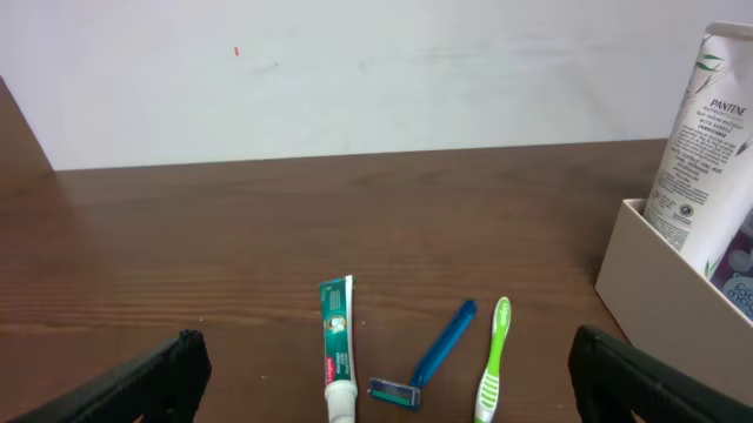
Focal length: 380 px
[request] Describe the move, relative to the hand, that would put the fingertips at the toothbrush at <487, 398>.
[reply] 7 cm to the right / 15 cm down / 10 cm forward
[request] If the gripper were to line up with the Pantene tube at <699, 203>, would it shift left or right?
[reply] Right
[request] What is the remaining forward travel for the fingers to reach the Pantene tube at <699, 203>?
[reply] About 14 cm
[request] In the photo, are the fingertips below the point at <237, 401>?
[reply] No
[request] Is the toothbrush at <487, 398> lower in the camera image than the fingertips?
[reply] Yes
